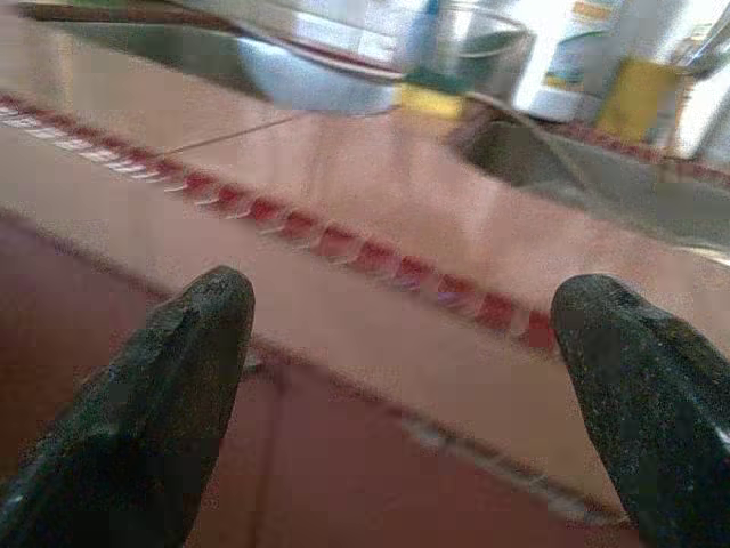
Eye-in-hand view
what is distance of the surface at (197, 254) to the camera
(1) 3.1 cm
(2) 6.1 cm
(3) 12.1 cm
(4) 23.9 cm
4
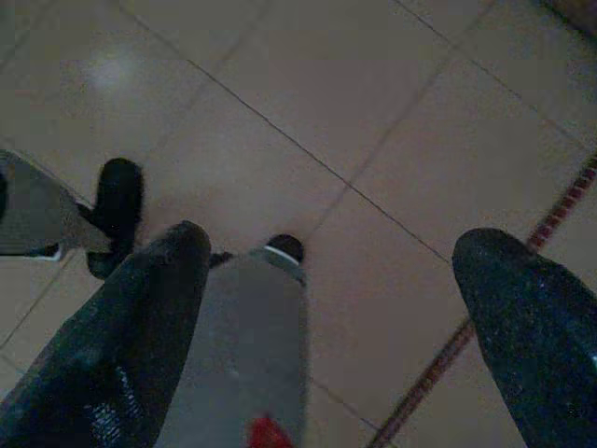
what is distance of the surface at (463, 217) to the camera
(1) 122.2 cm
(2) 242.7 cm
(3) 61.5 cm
3
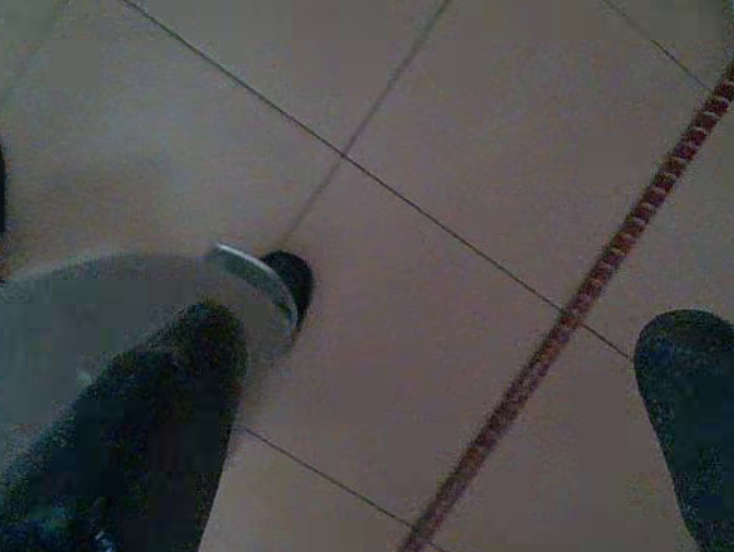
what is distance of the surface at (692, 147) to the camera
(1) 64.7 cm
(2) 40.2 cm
1
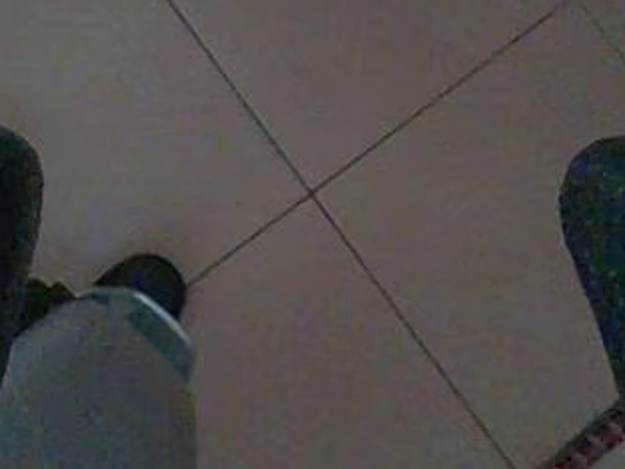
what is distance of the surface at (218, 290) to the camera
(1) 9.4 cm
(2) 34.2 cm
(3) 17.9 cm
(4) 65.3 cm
4
